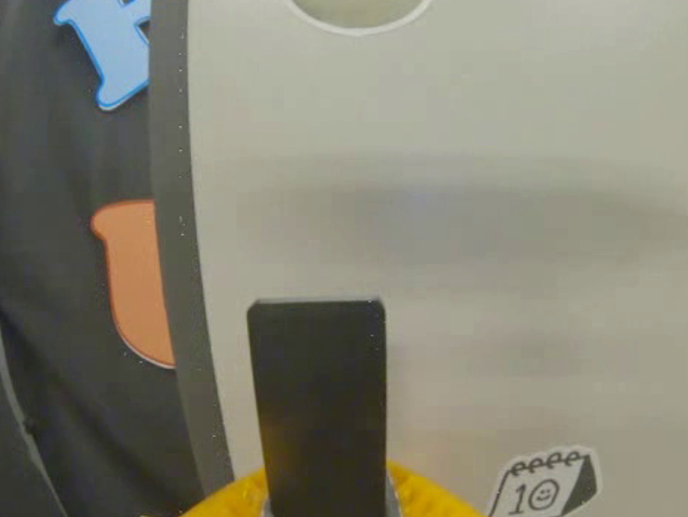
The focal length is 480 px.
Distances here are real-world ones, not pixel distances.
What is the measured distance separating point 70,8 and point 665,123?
3.550 feet

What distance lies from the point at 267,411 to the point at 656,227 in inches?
5.26

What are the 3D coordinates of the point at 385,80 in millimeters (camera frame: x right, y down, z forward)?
(13, -60, 134)

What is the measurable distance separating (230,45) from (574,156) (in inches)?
4.42

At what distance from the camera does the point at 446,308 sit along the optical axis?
0.466ft

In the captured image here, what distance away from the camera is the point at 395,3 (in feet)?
0.428

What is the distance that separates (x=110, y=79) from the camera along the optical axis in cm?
77.2

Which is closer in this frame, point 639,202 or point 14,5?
point 639,202

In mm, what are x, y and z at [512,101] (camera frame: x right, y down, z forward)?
(50, -54, 133)

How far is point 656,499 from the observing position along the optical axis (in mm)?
149

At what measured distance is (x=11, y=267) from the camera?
28.94 inches

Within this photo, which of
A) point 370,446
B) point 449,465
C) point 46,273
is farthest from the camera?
point 46,273

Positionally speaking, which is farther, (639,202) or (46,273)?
(46,273)

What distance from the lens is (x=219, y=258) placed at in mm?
143

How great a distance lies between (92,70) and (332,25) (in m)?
0.864

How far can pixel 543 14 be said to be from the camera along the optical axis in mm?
127

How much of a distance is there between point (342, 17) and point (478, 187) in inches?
2.86

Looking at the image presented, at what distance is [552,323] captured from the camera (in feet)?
0.463

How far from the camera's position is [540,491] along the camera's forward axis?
0.150m

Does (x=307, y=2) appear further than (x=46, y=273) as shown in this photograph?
No

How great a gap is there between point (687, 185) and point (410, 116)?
9.7cm

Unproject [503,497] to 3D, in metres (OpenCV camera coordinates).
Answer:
(0.060, 0.099, 0.151)

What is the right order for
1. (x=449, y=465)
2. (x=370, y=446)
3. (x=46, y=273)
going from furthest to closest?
(x=46, y=273) > (x=449, y=465) > (x=370, y=446)
